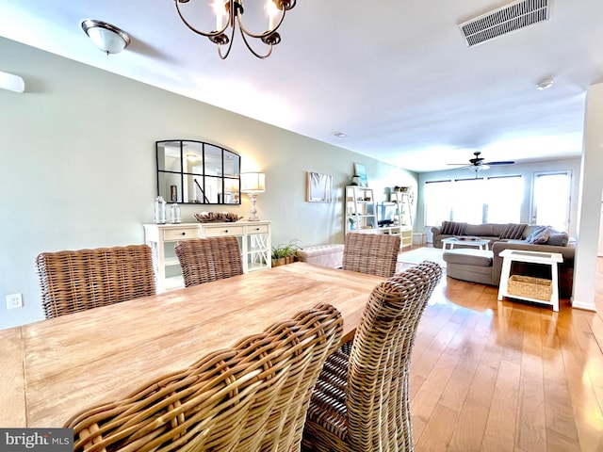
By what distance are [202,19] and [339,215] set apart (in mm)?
4320

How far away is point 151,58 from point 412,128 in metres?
3.56

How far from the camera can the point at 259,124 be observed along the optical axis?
390cm

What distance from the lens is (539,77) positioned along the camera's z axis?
8.23 feet

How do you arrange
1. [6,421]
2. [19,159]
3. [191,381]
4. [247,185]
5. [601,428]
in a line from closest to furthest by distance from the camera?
[191,381] < [6,421] < [601,428] < [19,159] < [247,185]

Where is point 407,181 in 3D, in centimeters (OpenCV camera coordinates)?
(335, -142, 825)

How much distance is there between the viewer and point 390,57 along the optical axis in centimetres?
219

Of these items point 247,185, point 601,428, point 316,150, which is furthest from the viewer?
point 316,150

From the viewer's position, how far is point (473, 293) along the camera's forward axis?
11.5ft

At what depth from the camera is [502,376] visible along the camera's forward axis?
5.91ft

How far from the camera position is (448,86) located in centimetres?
268

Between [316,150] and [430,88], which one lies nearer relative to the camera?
[430,88]

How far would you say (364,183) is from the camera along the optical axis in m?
6.13

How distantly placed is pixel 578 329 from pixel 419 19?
3.04 m

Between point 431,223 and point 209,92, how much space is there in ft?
26.3

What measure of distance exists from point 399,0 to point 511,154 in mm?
6183

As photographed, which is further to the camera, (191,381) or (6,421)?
(6,421)

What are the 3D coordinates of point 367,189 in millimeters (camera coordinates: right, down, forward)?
(1524, -832, 5980)

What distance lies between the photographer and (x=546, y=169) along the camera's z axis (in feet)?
22.0

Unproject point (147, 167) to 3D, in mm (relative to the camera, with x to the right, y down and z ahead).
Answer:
(-1660, -635, 2811)

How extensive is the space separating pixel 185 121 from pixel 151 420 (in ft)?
11.1

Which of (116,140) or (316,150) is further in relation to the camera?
(316,150)

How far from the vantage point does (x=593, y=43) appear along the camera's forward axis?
201 cm
